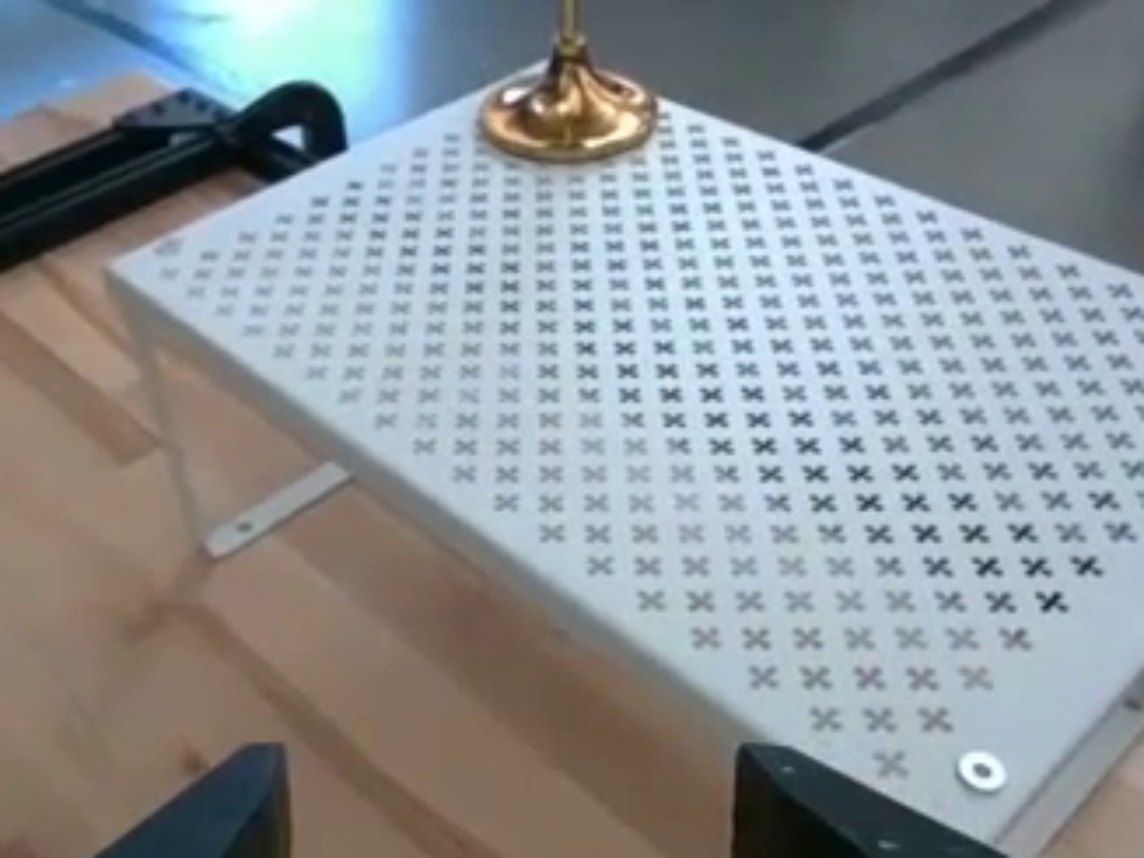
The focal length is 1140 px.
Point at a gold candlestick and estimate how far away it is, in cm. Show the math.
Pixel: (578, 113)
Opposite edges: (543, 71), (645, 139)
Size in the image = sqrt((645 - 543)**2 + (139 - 71)**2) = 123 px
Real size ~ 4.5 cm
Distance = focal length * real size / size in the image = 1140 * 4.5 / 123 = 41.7 cm
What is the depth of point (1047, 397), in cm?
30.5
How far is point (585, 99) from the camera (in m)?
0.41
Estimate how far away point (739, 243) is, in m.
0.37
